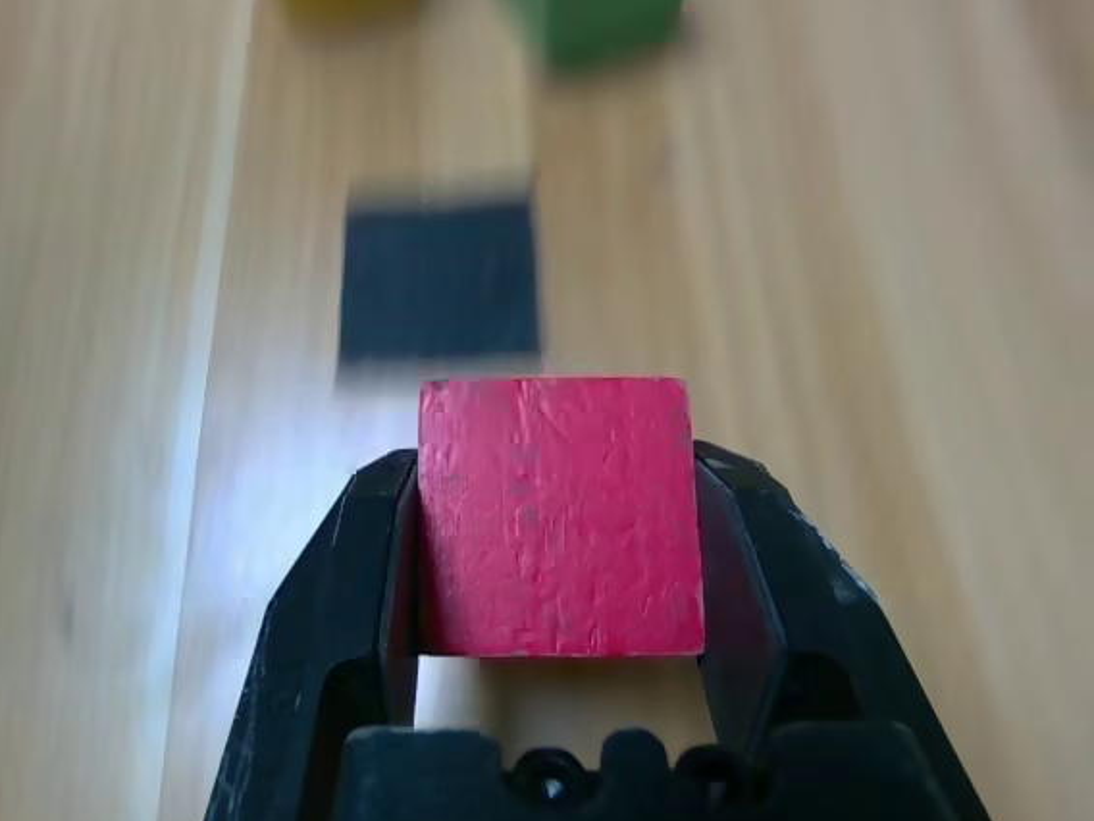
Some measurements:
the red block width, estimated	0.040m
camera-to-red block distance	0.111m
